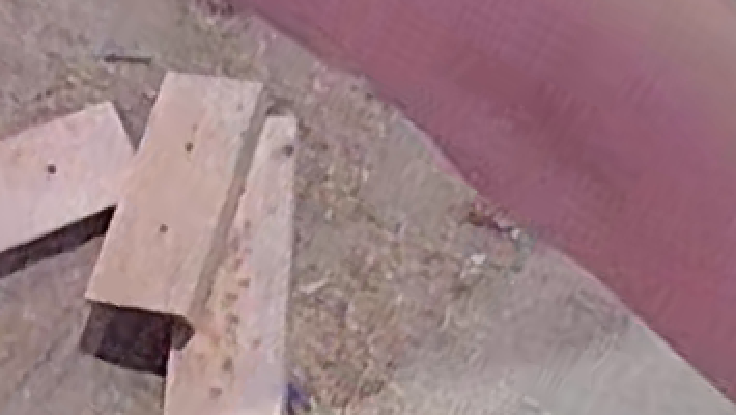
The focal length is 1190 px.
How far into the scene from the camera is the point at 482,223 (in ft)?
1.971

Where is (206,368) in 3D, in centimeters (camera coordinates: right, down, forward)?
(-7.4, 7.4, 54.5)

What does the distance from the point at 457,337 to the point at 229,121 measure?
153mm

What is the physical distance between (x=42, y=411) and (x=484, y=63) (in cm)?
37.0

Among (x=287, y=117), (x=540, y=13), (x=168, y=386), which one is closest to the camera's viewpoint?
(x=540, y=13)

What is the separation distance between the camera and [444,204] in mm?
603

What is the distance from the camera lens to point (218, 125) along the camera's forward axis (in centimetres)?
58.1

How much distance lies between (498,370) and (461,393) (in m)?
0.022

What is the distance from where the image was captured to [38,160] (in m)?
0.577

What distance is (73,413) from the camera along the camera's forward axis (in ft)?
1.782

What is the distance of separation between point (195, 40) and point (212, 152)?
83mm

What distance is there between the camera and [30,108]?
0.594 m

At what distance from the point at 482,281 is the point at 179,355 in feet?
0.502

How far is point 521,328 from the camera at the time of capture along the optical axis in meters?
0.582

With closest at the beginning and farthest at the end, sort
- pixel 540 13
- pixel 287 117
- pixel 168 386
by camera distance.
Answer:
pixel 540 13, pixel 168 386, pixel 287 117

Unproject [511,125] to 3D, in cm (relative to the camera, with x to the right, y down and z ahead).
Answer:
(2.9, -1.7, 24.7)

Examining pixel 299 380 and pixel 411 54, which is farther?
pixel 299 380

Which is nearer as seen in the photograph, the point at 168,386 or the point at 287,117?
the point at 168,386

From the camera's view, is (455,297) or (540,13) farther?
(455,297)

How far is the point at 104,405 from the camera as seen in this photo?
1.793 feet

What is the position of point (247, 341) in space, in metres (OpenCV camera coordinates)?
(-0.055, 0.062, 0.546)

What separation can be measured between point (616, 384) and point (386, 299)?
4.60 inches

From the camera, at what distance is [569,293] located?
1.936 ft
